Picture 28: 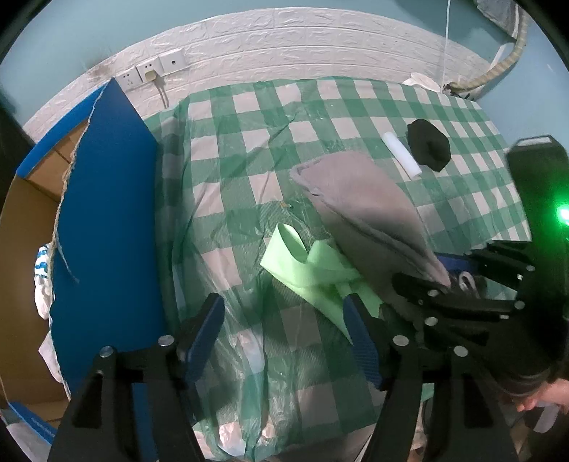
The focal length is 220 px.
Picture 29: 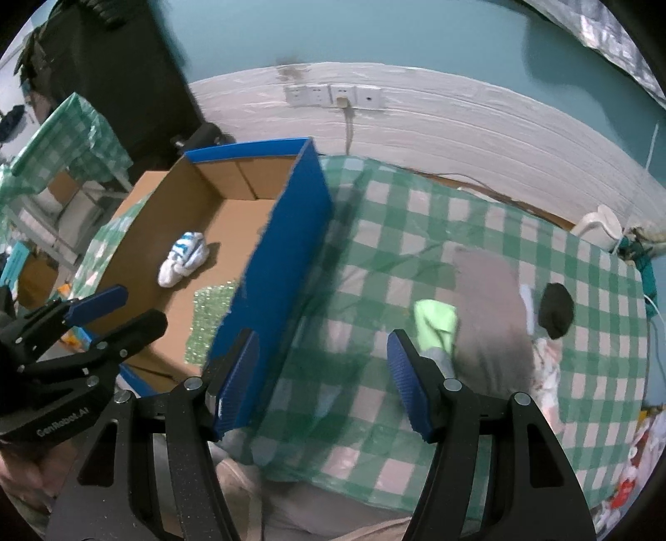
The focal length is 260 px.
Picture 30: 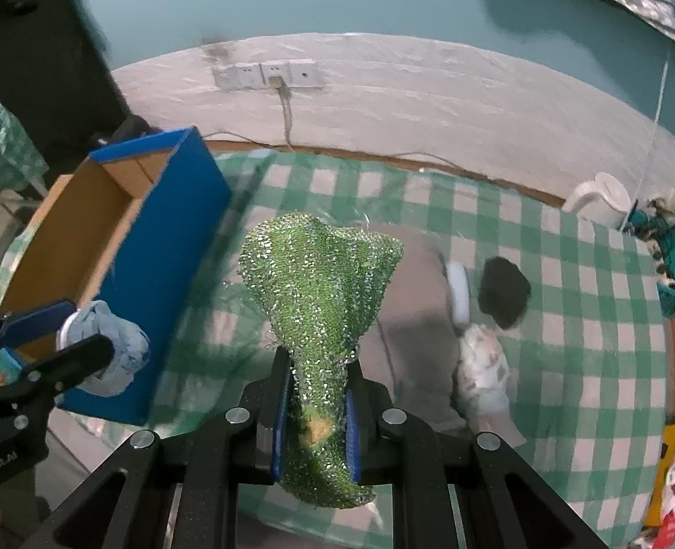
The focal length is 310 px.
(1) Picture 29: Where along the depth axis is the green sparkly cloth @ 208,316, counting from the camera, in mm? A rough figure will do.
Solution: 292 millimetres.
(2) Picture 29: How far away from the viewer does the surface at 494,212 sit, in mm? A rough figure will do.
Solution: 293 millimetres.
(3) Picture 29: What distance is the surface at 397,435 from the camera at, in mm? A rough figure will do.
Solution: 211 millimetres.
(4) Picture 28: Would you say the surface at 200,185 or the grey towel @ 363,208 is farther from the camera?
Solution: The surface at 200,185.
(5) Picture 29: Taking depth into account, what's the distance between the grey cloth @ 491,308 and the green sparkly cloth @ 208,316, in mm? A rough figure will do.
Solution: 324 millimetres.
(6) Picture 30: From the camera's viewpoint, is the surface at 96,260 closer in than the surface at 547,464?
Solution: No.
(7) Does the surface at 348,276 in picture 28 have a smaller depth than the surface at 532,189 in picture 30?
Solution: Yes.
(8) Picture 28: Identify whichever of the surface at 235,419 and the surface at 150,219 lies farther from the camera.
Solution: The surface at 150,219.
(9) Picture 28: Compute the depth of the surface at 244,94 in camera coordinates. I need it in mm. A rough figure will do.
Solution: 249 millimetres.
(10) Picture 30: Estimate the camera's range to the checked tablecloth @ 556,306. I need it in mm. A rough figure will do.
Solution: 290 millimetres.
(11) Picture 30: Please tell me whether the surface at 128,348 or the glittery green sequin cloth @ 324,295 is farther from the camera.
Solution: The surface at 128,348.
